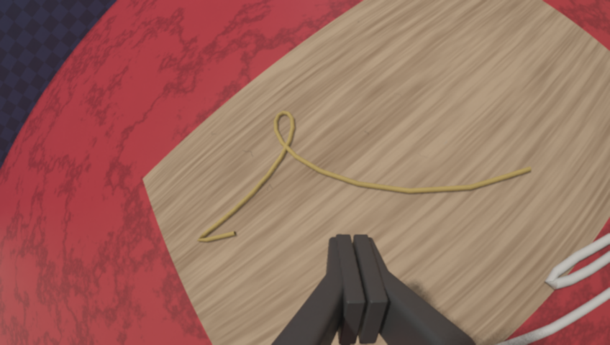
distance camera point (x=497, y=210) Around 158 mm.
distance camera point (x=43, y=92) Around 491 mm.
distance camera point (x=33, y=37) Around 409 mm.
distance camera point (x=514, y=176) Around 160 mm.
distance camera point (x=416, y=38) Around 219 mm.
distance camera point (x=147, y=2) Around 424 mm.
